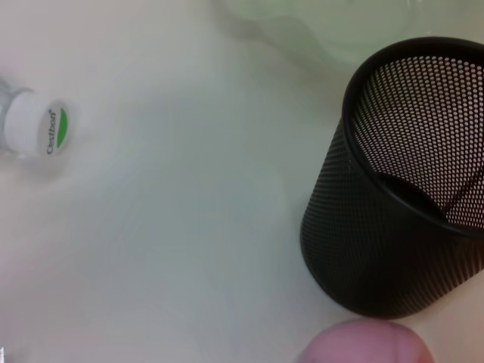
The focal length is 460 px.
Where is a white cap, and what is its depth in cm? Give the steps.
Pixel: (35, 128)
Edges: (29, 155), (44, 96)
Size in the image = sqrt((44 - 29)^2 + (155 - 96)^2) = 61 px
Physical size: about 3.0 cm
Distance = focal length * physical size / size in the image = 460 * 3.0 / 61 = 22.6 cm
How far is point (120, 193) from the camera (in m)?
0.254
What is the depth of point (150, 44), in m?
0.312
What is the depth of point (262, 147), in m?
0.274
